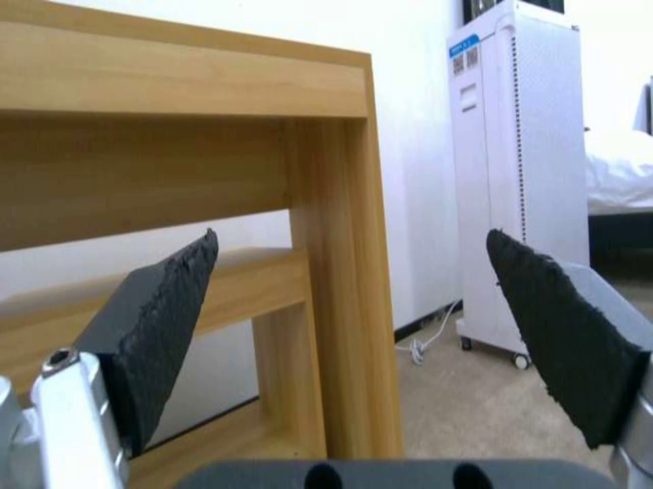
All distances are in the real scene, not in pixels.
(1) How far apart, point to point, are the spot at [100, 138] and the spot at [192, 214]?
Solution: 21.6 cm
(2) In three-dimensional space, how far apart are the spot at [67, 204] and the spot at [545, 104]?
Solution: 144.2 cm
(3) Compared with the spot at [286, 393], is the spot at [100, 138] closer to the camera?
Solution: yes
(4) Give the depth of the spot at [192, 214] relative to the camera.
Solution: 79.3 cm
